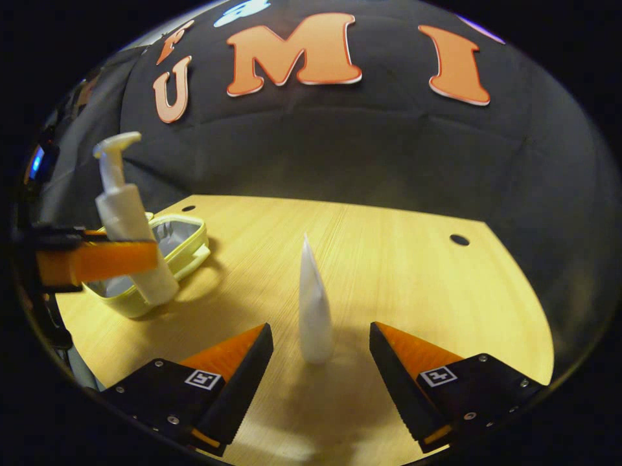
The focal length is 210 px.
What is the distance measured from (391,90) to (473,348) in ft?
1.910

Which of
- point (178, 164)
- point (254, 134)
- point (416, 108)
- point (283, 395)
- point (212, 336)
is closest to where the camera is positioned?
point (283, 395)

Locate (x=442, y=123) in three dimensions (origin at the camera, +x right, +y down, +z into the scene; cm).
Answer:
(31.1, -30.3, 35.9)

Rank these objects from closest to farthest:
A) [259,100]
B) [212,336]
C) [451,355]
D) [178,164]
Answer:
[451,355] < [212,336] < [259,100] < [178,164]

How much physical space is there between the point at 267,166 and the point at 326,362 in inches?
22.98

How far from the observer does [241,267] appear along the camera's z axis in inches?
14.67

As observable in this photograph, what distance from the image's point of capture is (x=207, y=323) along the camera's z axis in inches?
9.84

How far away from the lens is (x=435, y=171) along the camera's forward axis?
17.76 inches

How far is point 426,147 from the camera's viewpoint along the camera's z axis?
16.46 inches

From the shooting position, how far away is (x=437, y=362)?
0.074 meters

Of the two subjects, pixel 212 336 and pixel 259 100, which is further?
pixel 259 100

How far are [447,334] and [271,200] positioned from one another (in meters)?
0.614

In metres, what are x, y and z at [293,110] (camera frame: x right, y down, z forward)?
(-0.045, -0.356, 0.448)

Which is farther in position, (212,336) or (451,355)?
(212,336)

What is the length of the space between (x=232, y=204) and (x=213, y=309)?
18.10 inches

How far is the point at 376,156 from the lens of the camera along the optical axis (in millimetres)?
482

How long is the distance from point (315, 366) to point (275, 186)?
0.573 m

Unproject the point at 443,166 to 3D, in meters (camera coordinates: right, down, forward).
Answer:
(0.340, -0.200, 0.434)

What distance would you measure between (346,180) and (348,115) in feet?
0.685

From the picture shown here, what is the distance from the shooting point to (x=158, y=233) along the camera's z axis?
42.5 cm

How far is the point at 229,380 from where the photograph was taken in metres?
0.069

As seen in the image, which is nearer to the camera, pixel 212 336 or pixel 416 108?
pixel 212 336

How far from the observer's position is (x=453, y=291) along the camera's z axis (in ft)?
0.919
